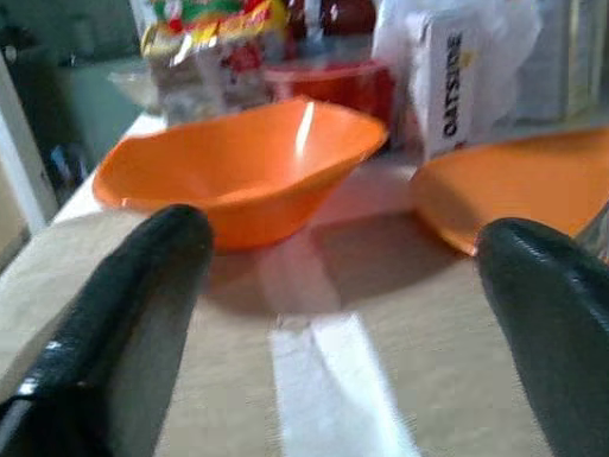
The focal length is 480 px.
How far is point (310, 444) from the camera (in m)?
0.174
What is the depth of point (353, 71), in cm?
40.1
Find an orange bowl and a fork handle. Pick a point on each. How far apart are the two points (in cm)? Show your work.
Orange bowl: at (259, 169), depth: about 39.3 cm
Fork handle: at (600, 235), depth: about 25.5 cm
Difference in the image plane: about 20.0 cm
Depth difference = 39.3 - 25.5 = 13.8 cm
Straight-line distance = sqrt(difference in the image plane^2 + depth difference^2) = sqrt(20.0^2 + 13.8^2) = 24.3 cm
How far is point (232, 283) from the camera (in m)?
0.280
